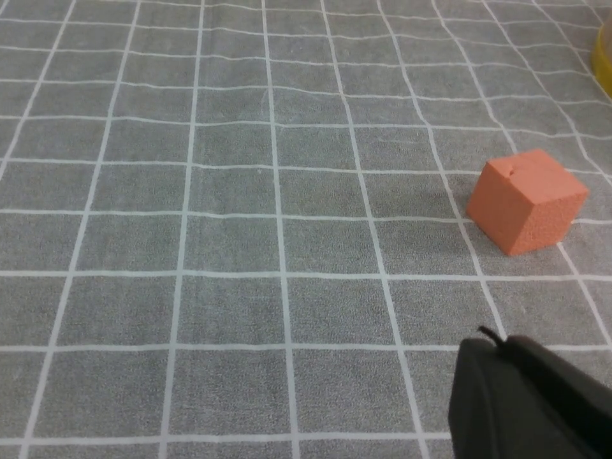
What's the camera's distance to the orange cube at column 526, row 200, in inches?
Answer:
The depth is 10.7 inches.
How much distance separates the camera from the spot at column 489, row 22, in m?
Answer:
Roughly 0.493 meters from the viewpoint.
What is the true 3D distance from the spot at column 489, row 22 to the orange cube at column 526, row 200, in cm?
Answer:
~27.7 centimeters
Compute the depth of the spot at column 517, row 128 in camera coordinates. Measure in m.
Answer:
It's roughly 0.383 meters from the lens.
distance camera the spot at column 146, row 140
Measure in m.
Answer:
Looks like 0.324 meters.
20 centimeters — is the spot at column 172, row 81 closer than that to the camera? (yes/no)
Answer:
No.
